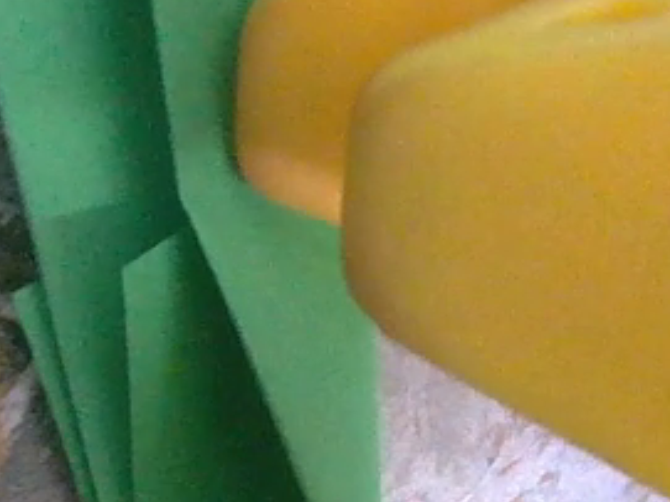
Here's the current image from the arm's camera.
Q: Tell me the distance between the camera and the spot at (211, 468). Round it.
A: Judging by eye, the spot at (211, 468) is 8 centimetres from the camera.
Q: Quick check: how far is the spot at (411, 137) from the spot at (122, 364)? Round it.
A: The real-world distance between the spot at (411, 137) and the spot at (122, 364) is approximately 3 centimetres.
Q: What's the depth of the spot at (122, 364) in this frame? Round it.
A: The spot at (122, 364) appears at a camera distance of 7 centimetres.
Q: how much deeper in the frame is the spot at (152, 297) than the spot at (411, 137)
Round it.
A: The additional distance from the camera to the spot at (152, 297), beyond the spot at (411, 137), is 2 centimetres.
